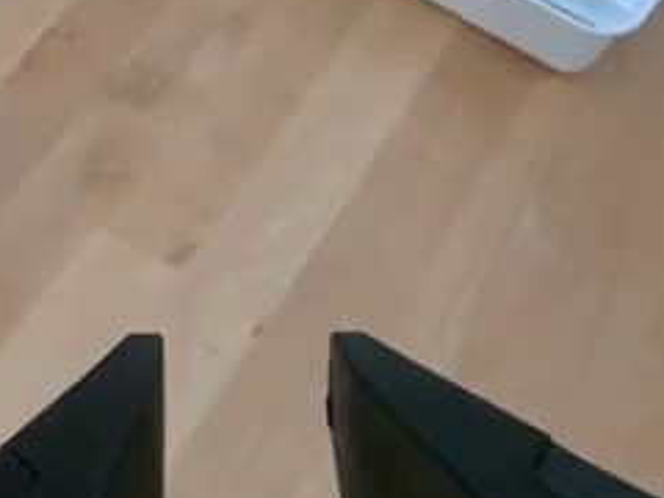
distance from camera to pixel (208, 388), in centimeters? Depth: 38.6 centimeters.
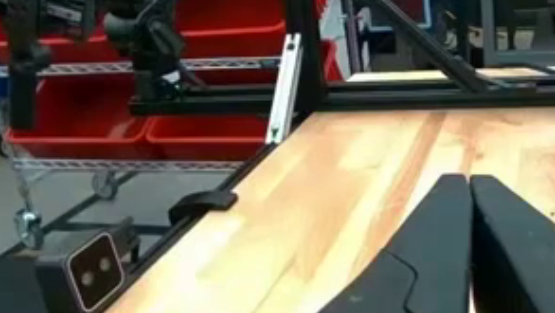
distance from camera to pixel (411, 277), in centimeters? Depth: 6.7 centimeters.
